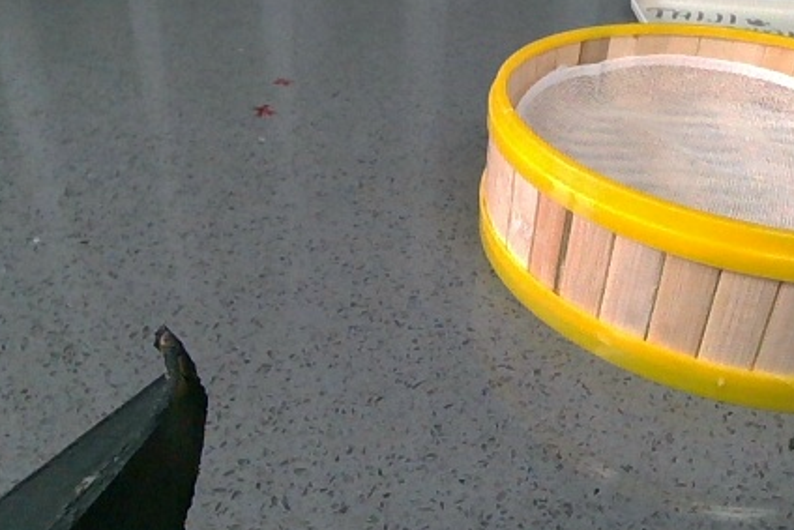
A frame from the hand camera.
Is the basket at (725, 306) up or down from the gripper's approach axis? down
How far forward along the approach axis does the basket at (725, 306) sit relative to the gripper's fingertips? 11.3 cm
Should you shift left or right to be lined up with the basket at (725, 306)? right
